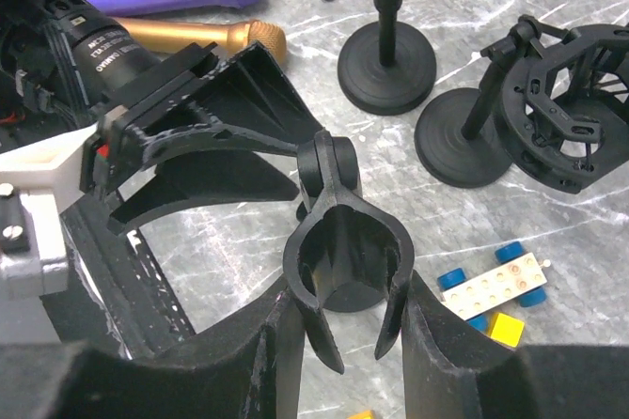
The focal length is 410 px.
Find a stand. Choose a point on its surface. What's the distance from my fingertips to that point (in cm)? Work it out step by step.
Where the fingertips would meet: at (355, 274), depth ≈ 14.9 cm
Stand: at (387, 56), depth ≈ 42.4 cm
Ahead = object depth - fingertip depth = 42.4 - 14.9 = 27.5 cm
Right of the fingertips ≈ 2.3 cm
Down from the fingertips ≈ -19.2 cm
Total distance = √(ahead² + right² + down²) = √(27.5² + 2.3² + (-19.2)²) = 33.6 cm
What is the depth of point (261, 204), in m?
0.44
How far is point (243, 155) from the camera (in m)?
0.29
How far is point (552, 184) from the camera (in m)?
0.25
